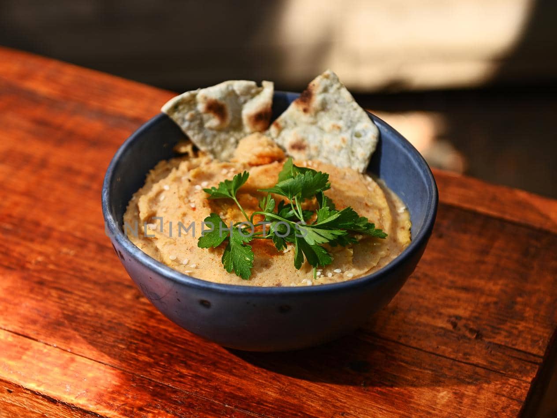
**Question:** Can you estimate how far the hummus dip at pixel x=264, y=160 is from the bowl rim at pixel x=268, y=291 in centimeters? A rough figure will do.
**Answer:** ~11 cm

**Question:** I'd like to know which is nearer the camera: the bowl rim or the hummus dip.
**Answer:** The bowl rim is closer.

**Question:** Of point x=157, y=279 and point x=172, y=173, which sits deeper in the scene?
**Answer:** Probably point x=172, y=173.

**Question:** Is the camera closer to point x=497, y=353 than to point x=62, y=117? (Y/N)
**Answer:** Y

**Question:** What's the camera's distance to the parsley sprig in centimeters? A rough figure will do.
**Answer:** 50 cm.

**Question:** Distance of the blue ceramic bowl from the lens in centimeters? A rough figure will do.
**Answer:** Roughly 47 cm.

